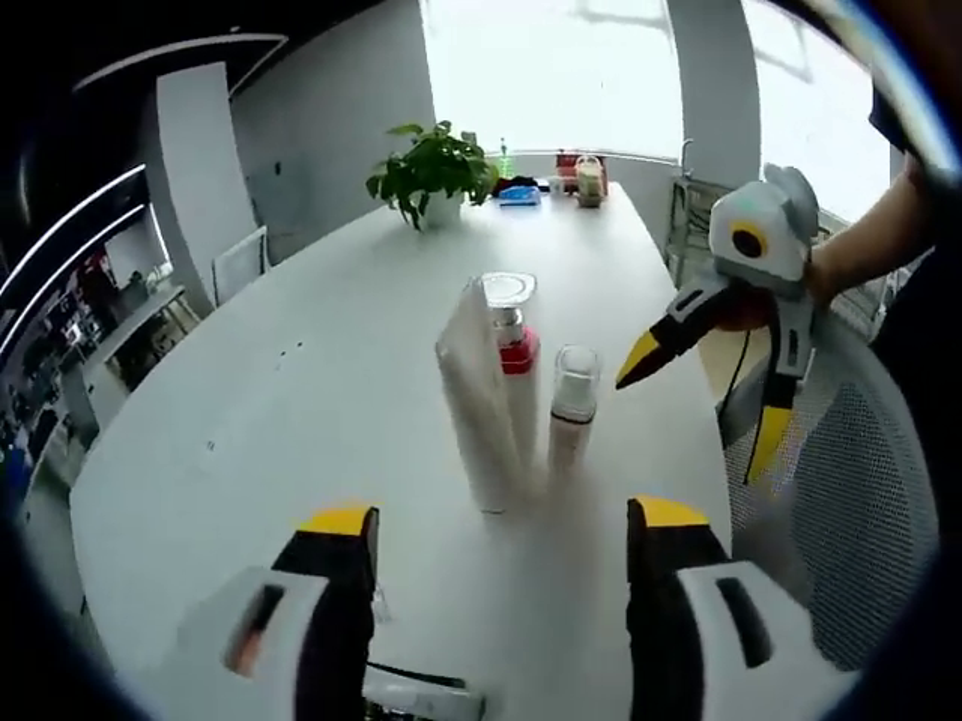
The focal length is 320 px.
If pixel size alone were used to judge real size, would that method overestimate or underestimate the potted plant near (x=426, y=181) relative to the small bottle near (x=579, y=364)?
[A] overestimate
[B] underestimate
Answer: B
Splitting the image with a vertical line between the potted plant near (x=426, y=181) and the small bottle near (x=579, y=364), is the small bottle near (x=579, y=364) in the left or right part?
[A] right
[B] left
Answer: A
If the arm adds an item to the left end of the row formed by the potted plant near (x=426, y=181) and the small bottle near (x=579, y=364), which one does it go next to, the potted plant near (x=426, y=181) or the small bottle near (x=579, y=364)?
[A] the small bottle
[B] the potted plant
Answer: B
